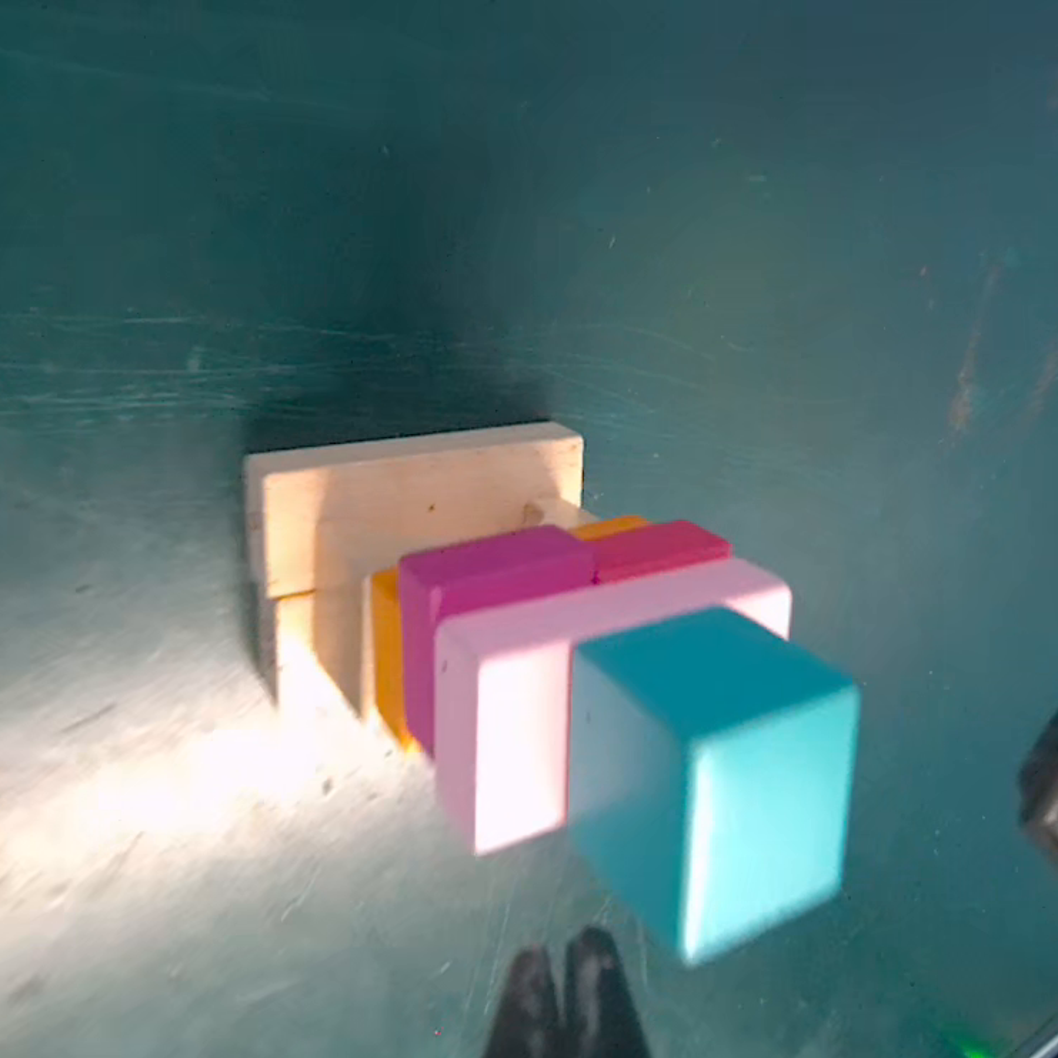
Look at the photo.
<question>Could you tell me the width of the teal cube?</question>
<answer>4.1 cm</answer>
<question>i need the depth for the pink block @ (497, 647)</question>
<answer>14.6 cm</answer>
